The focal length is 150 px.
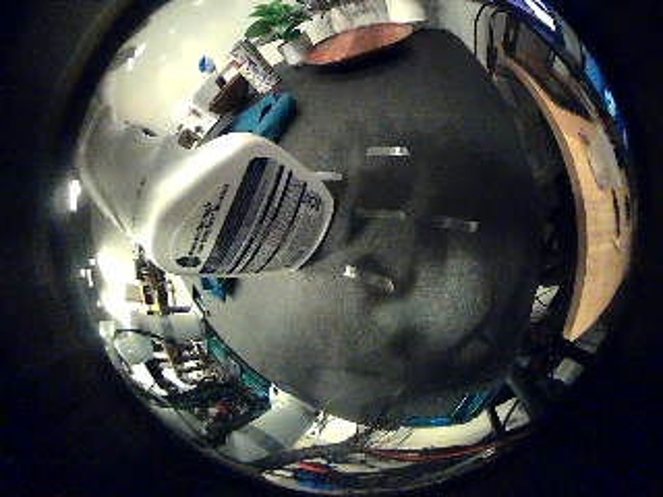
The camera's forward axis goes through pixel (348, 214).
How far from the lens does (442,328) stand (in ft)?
0.339

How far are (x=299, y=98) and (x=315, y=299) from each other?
357mm

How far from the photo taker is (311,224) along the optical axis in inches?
5.40

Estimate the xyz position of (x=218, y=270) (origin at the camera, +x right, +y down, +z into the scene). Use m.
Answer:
(-0.086, 0.039, 0.076)

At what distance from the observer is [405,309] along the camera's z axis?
0.120 meters

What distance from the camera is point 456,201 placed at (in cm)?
12.9

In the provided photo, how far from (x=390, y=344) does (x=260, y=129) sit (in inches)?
13.63

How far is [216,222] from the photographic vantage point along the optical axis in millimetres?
64

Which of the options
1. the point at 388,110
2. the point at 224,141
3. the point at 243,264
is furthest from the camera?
the point at 388,110

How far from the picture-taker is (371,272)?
13.9 cm

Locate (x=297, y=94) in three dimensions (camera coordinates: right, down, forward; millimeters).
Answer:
(-122, -255, 280)

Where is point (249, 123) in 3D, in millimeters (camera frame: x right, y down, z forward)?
(-245, -207, 296)

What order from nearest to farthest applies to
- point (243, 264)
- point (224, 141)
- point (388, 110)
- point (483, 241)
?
point (224, 141) < point (243, 264) < point (483, 241) < point (388, 110)

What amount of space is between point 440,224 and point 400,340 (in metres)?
0.114

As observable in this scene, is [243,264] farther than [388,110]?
No

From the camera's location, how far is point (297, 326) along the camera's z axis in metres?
0.145

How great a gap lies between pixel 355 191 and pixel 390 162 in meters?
0.050

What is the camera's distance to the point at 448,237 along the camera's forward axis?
12.4cm

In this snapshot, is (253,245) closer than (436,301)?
Yes

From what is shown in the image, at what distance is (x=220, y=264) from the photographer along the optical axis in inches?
2.90

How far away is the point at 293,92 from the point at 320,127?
188 millimetres

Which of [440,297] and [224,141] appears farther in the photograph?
[440,297]

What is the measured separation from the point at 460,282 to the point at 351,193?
0.454 feet
